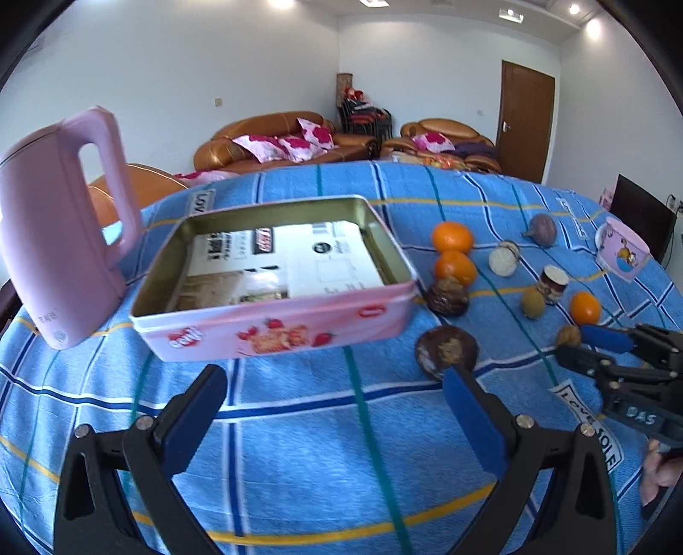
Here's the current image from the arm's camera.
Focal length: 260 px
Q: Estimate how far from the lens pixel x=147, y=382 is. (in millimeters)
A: 148
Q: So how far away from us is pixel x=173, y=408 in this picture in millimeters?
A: 67
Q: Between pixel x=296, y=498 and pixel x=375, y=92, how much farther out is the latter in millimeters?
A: 3138
